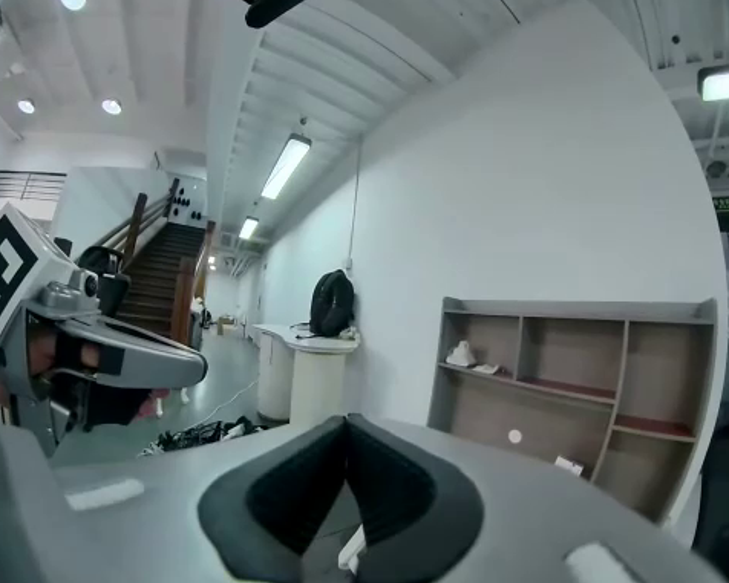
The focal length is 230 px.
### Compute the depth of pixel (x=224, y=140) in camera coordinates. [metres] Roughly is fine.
Depth: 1.75 metres.

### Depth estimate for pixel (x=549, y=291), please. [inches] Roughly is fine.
I'd estimate 28 inches.

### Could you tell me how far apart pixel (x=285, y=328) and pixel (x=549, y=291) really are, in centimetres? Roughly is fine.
Around 173 centimetres, point to point.

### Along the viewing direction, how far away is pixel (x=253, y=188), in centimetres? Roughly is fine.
Roughly 305 centimetres.

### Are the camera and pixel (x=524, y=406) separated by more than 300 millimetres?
Yes

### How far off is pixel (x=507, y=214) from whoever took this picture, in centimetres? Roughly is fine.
Pixel (x=507, y=214) sits about 87 centimetres away.

